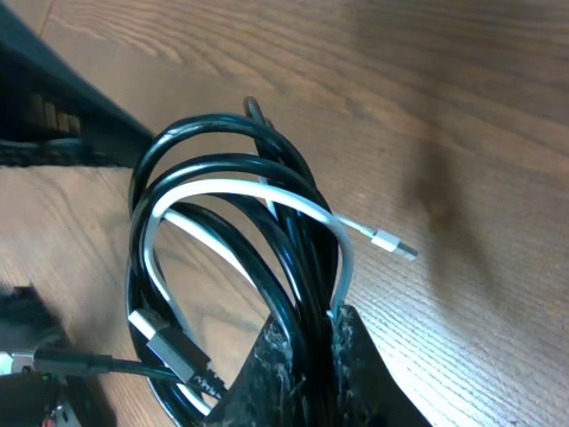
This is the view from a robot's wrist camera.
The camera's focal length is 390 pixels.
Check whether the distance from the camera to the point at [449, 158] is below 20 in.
yes
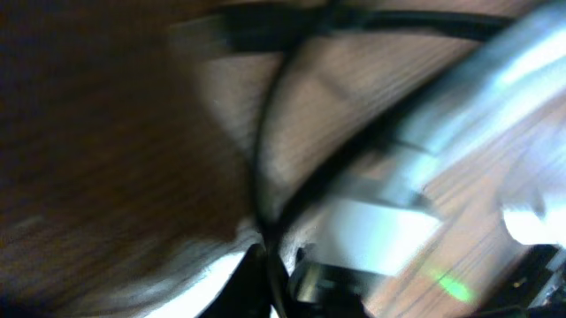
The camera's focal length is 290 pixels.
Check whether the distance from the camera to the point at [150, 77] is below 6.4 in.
yes
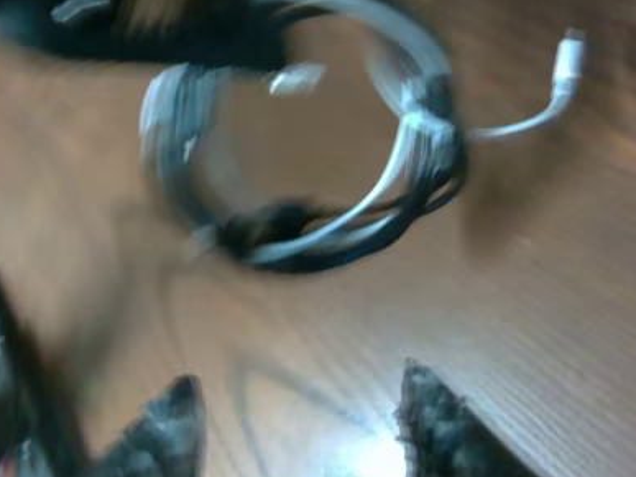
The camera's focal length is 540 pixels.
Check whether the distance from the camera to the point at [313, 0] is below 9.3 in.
yes
